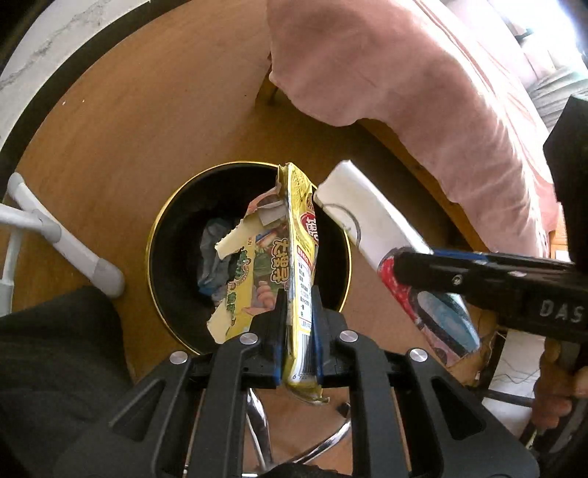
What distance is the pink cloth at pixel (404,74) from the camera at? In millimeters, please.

231 millimeters

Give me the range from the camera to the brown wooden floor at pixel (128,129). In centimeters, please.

40.7 centimeters

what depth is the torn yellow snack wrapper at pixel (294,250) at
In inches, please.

4.2 inches

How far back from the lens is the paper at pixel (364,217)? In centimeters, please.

15.7 centimeters

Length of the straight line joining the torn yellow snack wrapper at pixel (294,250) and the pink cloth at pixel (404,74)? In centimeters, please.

31.5 centimeters

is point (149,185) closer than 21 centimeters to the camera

No

